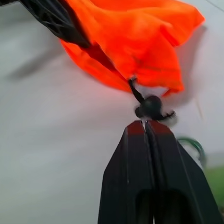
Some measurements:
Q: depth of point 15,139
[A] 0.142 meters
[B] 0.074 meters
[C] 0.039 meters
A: A
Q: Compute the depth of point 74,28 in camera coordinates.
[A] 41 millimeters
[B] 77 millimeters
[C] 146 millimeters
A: C
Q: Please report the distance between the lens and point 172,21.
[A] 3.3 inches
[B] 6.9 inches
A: B
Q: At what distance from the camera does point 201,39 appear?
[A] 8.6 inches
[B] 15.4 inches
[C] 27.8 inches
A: A
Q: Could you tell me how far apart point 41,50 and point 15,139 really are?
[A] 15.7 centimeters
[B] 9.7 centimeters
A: B
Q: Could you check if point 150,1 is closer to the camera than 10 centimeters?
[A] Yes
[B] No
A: B
